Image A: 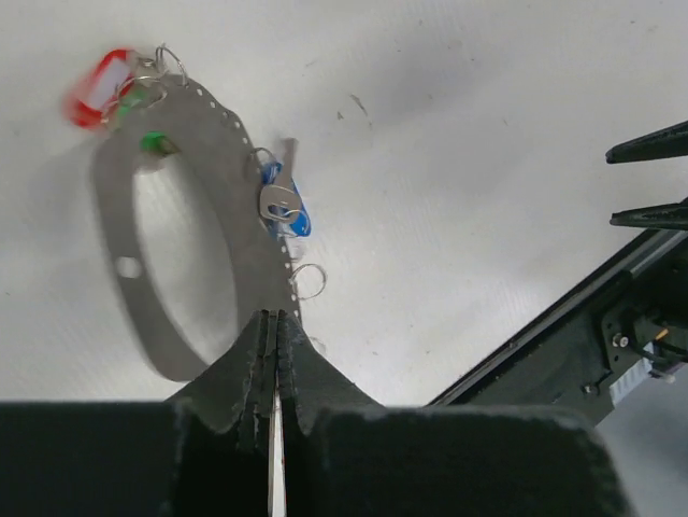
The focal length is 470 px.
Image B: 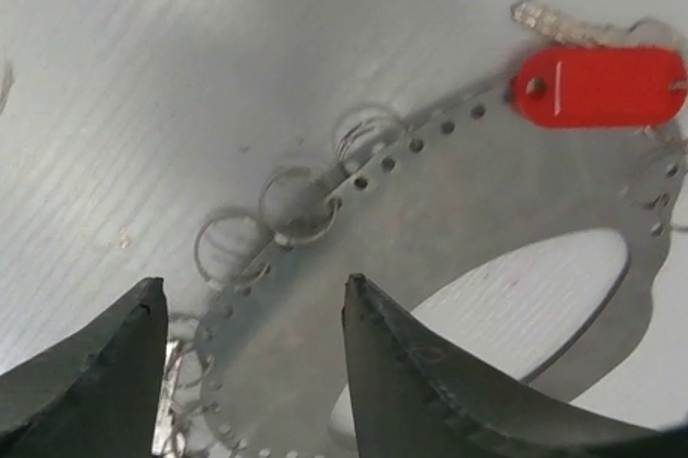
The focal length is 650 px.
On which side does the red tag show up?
right
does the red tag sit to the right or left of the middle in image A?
left
